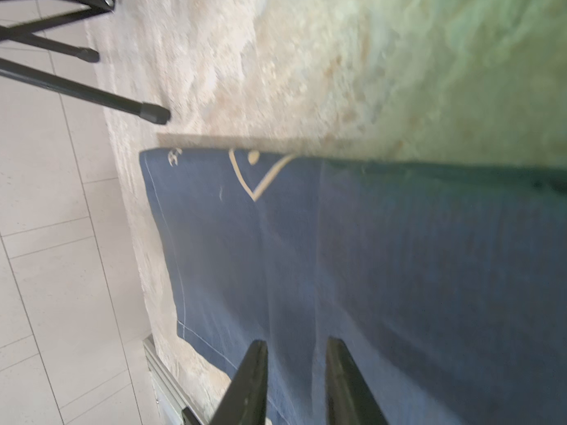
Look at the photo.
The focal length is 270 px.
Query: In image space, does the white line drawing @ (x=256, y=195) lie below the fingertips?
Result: no
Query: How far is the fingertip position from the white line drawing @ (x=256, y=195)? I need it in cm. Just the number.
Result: 11.0
